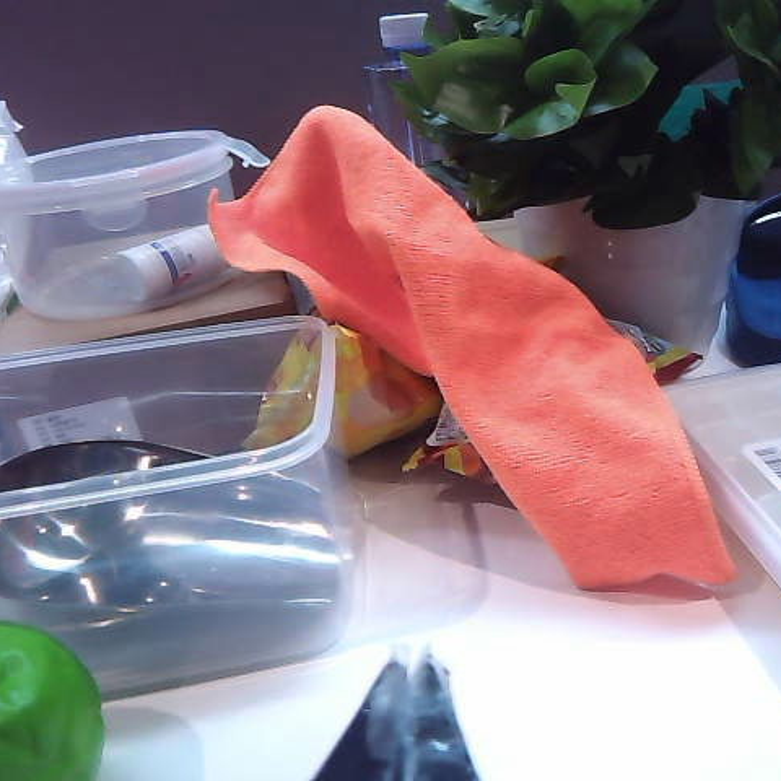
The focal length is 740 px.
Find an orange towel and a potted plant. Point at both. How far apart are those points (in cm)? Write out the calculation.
Orange towel: pixel (557, 399), depth ≈ 33.0 cm
Potted plant: pixel (575, 104), depth ≈ 31.6 cm
Offset across the image ≈ 12.6 cm
Depth offset = 33.0 − 31.6 = 1.4 cm
Total distance = √(offset across the image² + depth offset²) = √(12.6² + 1.4²) = 12.7 cm
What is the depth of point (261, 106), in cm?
62.4
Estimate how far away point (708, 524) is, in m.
0.303
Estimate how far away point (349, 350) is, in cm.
35.9
